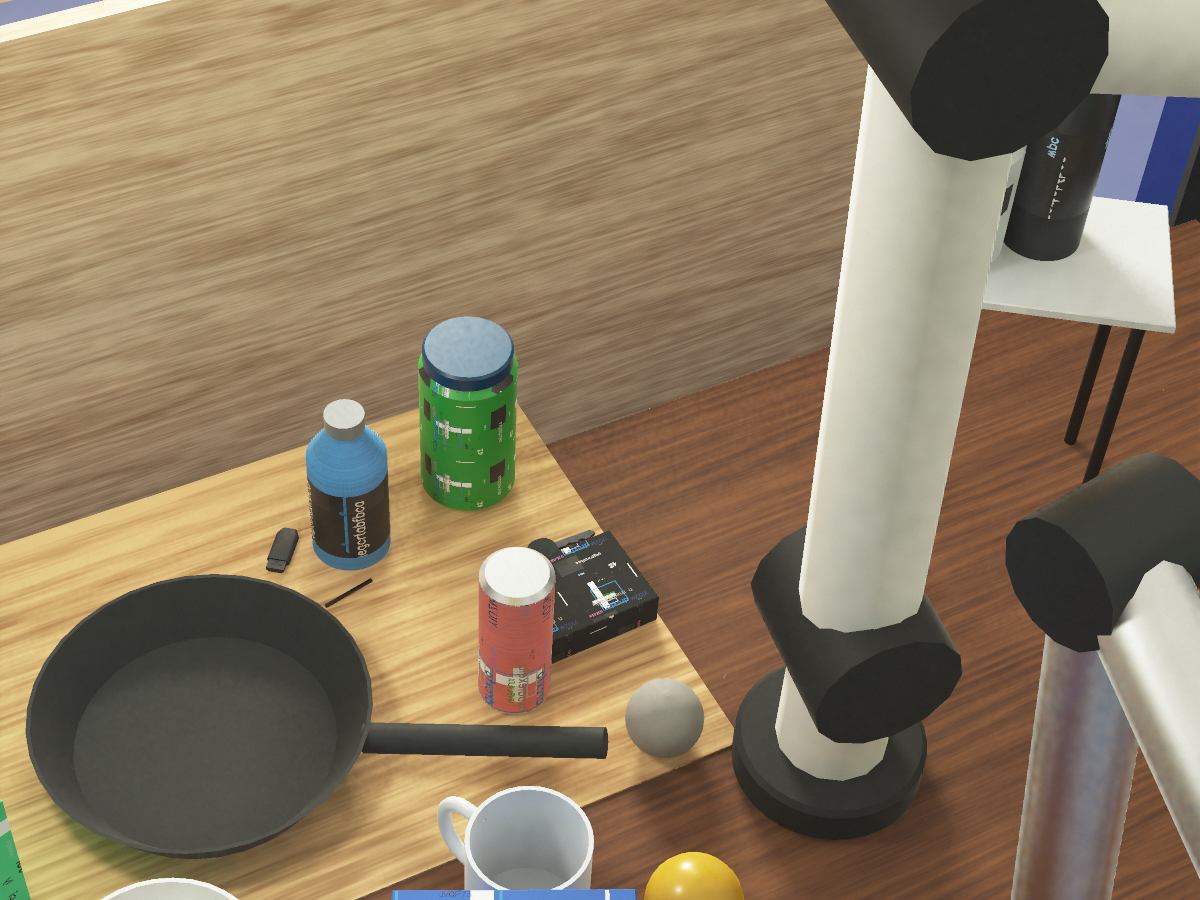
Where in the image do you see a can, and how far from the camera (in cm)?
[515,629], 146.2 cm

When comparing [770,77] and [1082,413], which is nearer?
[1082,413]

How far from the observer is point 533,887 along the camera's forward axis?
144.0 cm

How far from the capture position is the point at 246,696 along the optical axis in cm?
153.5

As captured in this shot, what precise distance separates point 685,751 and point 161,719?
0.38 m

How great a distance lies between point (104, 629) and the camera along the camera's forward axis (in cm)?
153.4

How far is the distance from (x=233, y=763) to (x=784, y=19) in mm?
888

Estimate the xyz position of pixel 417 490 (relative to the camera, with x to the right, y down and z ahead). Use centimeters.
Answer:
(-14.6, 3.2, 168.5)

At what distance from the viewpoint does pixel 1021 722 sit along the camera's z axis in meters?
1.56

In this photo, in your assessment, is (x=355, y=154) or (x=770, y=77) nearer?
(x=355, y=154)

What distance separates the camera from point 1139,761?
154.0cm

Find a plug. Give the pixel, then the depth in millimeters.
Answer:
[282,550], 1626 millimeters

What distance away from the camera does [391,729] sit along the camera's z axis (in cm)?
146.8

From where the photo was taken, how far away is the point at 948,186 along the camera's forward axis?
1.07m

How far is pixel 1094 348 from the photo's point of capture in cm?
167.6

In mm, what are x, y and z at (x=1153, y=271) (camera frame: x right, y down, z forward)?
(402, -130, 1532)

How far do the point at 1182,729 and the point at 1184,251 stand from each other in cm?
100.3

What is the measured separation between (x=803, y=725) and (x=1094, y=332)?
58.1cm

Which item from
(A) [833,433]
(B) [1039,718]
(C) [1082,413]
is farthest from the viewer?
(C) [1082,413]
